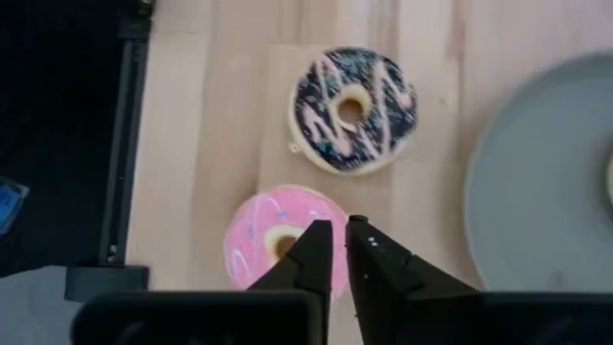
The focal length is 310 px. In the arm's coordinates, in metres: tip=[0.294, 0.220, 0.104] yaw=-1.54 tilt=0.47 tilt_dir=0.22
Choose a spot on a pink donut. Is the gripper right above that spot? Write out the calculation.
Pink donut: at (275, 216)
Going straight down, the gripper lands at: (338, 215)
Gap right in the image ≈ -0.038 m
Gap up in the image ≈ 0.000 m
Image right, in the arm's axes = (cos(yaw), sin(yaw)) = (cos(-1.54), sin(-1.54)) = (0.031, -1.000)
Image up, in the arm's axes = (-sin(yaw), cos(yaw)) = (1.000, 0.031)
Move = gap right × image right + gap up × image up = -0.038 × (0.031, -1.000) + 0.000 × (1.000, 0.031) = (-0.001, 0.038) m
New position = tip + move = (0.294, 0.220) + (-0.001, 0.038) = (0.293, 0.258) m
Length of the move = √((-0.001)² + 0.038²) = 0.038 m
Lined up (within 0.02 m)? 0.038 ≥ 0.02, so no
